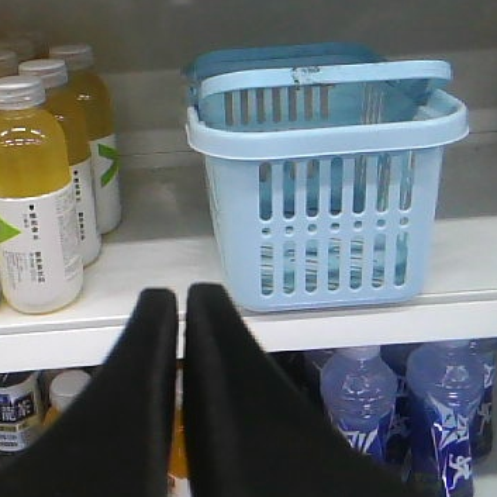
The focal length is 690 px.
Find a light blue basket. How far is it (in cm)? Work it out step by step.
Position in the image: (325, 154)
Endpoints: (209, 193), (438, 180)
Apparent size = sqrt((438 - 209)**2 + (193 - 180)**2) = 229 px
True size ~ 16.3 cm
Depth = focal length * true size / apparent size = 690 * 16.3 / 229 = 49.1 cm
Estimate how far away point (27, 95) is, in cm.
51.2
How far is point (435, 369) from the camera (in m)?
0.664
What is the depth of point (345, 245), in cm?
51.0
